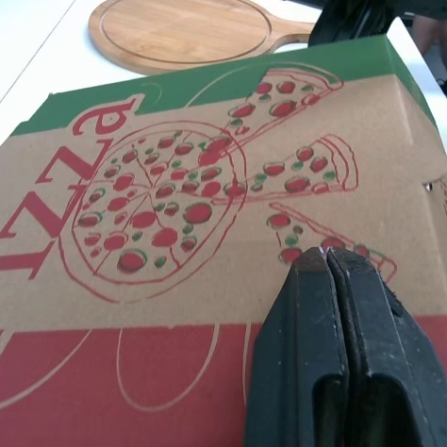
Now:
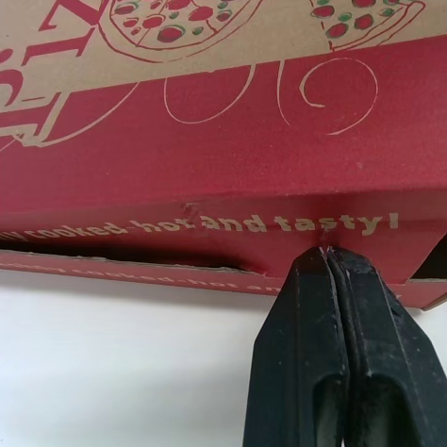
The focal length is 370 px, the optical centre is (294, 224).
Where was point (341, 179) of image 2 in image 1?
out of view
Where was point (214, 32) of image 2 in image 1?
[177, 267]
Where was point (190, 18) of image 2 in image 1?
[154, 242]
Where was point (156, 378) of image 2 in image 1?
out of view
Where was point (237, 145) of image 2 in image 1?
[200, 435]
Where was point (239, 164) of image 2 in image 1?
out of view
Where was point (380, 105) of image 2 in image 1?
hidden
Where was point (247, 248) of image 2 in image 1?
out of view
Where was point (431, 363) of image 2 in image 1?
on the gripper
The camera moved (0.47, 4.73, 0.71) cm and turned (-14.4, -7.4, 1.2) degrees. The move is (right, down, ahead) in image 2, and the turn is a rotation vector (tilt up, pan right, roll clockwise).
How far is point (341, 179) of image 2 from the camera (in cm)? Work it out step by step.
In image 1: out of view, so can't triangulate
Estimated depth ≈ 8.0 cm
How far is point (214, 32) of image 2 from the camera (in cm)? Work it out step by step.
In image 1: (177, 267)
Lens distortion: small
With the camera's turn undone = (177, 267) rotated by (14.4, 7.4, -1.2) degrees = (228, 175)
Disparity in y = 175 - 32 = 143 px
Pixels from centre = 175 - 224 = -49 px
Depth = (focal length · move down - pixels from centre · move ahead) / disparity = (370 · 4.73 - (-49) · 0.71) / 143 = (1750.1 - (-34.79)) / 143 = 1784.89 / 143 = 12.5 cm
